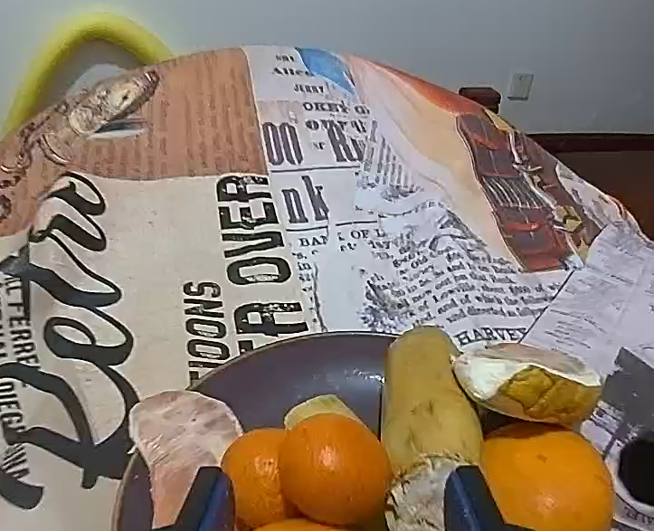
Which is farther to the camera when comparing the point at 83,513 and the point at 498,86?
the point at 498,86

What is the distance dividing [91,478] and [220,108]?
360 mm

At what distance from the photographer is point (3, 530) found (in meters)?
0.175

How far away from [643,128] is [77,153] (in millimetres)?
2243

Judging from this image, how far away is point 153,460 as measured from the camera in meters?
0.196

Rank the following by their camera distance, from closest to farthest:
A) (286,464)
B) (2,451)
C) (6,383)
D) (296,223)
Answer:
(286,464) < (2,451) < (6,383) < (296,223)

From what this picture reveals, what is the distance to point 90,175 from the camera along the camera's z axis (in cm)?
40.1

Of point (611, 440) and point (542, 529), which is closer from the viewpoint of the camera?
point (542, 529)

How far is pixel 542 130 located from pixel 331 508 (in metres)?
1.940

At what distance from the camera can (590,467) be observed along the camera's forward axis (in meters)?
0.173

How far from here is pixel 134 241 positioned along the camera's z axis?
0.372m

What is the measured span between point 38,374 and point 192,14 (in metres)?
1.189

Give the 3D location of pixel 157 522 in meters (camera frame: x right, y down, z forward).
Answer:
(-0.061, 0.090, 0.176)

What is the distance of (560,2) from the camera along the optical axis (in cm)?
152.7

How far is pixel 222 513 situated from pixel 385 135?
17.60 inches

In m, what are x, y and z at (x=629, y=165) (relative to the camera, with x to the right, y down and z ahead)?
(1.152, -0.417, 1.904)

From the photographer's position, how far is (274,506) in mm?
160

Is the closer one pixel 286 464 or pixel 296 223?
pixel 286 464

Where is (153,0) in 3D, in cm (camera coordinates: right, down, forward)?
(-41.0, -64.1, 117.8)

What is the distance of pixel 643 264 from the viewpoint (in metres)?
0.371

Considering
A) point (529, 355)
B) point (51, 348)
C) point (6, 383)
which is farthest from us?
point (51, 348)

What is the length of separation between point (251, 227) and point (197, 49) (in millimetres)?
1072

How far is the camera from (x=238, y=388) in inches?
9.51
